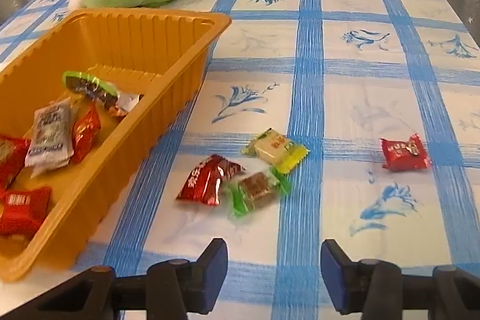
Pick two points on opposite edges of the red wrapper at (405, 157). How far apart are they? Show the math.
True span ≈ 2.2 cm
Endpoints: (404, 141), (407, 170)
Span in the image = √((407 − 404)² + (170 − 141)²) = 29 px
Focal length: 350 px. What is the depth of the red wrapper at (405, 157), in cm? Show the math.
Distance = focal length × true span / span in the image = 350 × 2.2 / 29 = 26.6 cm
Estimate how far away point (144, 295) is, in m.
0.09
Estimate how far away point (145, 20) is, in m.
0.32
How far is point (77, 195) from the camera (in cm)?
17.1
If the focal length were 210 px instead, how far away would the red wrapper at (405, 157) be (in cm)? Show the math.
Distance = focal length × true span / span in the image = 210 × 2.2 / 29 = 15.9 cm
